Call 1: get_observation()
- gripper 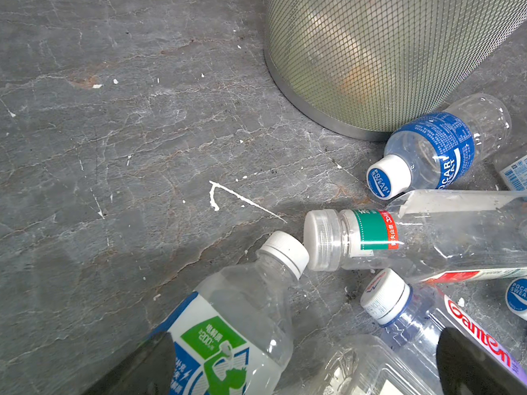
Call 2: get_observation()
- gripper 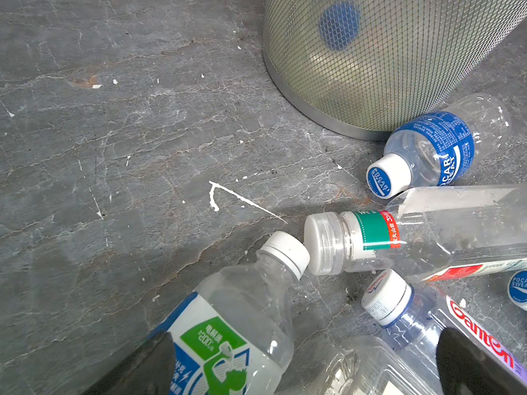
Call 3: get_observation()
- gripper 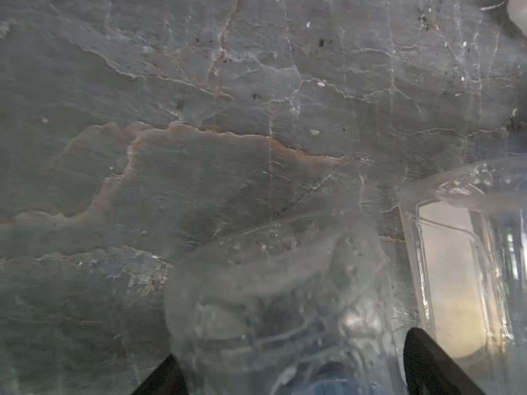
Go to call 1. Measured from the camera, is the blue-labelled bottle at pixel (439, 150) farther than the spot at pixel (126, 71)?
No
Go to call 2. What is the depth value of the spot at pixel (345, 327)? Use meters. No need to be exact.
0.19 meters
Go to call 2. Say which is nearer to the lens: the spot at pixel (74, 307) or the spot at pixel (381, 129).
The spot at pixel (74, 307)
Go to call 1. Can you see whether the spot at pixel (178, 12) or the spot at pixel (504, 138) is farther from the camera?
The spot at pixel (178, 12)
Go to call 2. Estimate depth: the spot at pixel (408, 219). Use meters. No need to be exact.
0.17 meters
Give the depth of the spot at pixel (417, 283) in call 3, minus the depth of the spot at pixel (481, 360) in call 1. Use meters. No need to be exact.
0.05 meters
